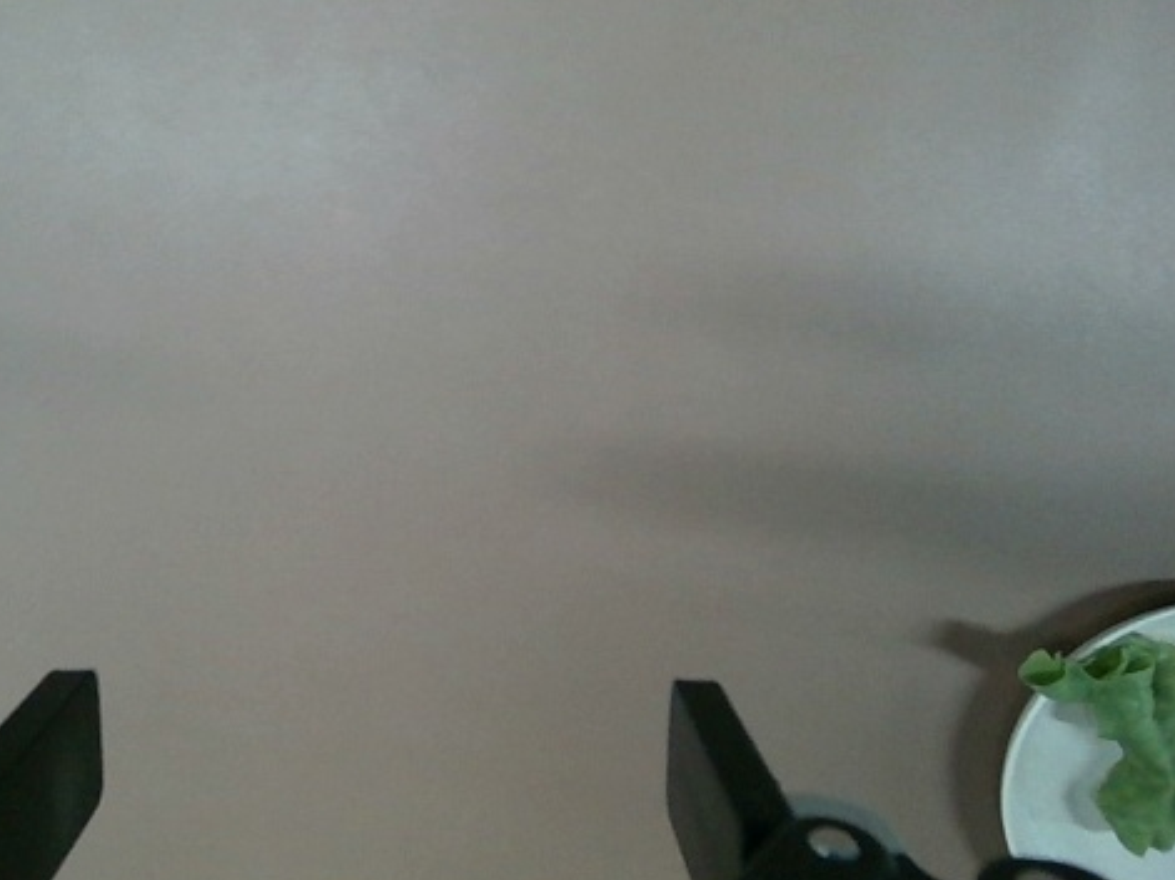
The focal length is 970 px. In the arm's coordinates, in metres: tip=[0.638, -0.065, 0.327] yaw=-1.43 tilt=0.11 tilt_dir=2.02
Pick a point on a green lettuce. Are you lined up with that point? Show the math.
Green lettuce: at (1163, 701)
Going straight down, the gripper lands at: (497, 405)
Gap right in the picture ≈ 0.306 m
Gap up in the picture ≈ -0.134 m
Picture right, in the arm's axes = (cos(yaw), sin(yaw)) = (cos(-1.43), sin(-1.43)) = (0.140, -0.990)
Picture up, in the arm's axes = (-sin(yaw), cos(yaw)) = (0.990, 0.140)
Move = gap right × picture right + gap up × picture up = 0.306 × (0.140, -0.990) + (-0.134) × (0.990, 0.140) = (-0.090, -0.322) m
Target = tip + move = (0.638, -0.065) + (-0.090, -0.322) = (0.548, -0.387) m
Length of the move = √((-0.090)² + (-0.322)²) = 0.334 m
Lined up (within 0.02 m)? 0.334 ≥ 0.02, so no
